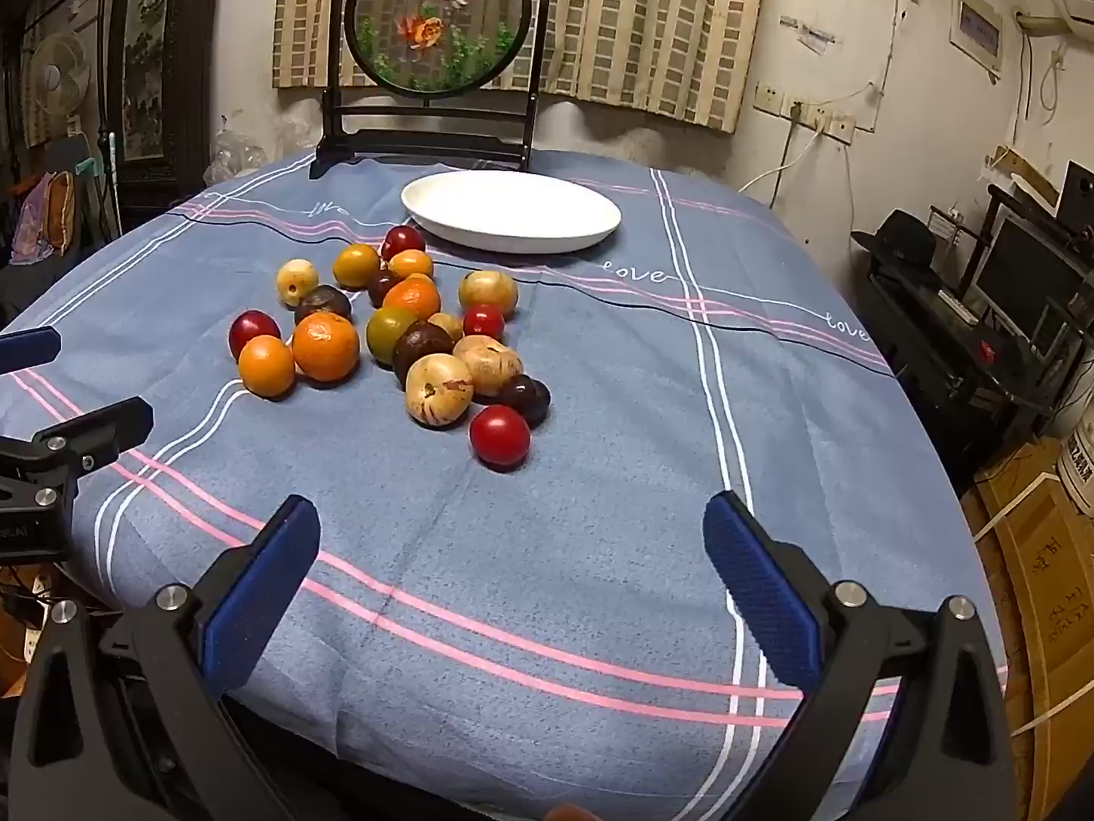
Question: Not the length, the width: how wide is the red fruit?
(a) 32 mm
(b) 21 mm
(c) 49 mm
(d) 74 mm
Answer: a

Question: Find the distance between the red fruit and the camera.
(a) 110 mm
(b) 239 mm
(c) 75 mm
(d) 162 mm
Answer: b

